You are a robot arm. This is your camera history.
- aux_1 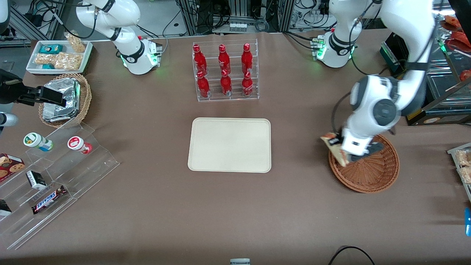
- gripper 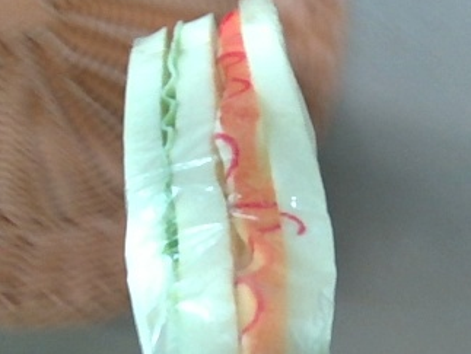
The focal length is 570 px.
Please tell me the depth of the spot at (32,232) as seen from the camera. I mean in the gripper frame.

29.7 cm

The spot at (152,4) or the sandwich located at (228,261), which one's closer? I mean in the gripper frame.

The sandwich located at (228,261)

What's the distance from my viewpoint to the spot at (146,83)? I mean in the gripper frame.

15.8 cm

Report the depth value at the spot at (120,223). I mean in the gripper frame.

28.4 cm

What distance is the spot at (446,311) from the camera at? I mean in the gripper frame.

29.5 cm

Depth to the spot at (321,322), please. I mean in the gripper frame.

12.0 cm

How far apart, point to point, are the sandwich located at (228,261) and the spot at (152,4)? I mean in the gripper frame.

17.7 cm

